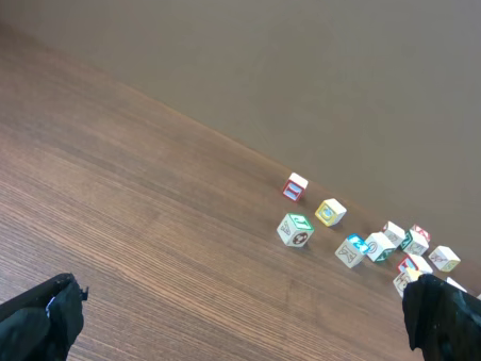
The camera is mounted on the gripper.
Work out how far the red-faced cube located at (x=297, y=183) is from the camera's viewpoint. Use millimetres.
532
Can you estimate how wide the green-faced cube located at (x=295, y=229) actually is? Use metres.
0.040
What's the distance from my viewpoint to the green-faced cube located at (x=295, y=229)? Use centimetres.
42.7
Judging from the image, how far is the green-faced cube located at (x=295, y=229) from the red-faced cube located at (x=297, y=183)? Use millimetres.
118
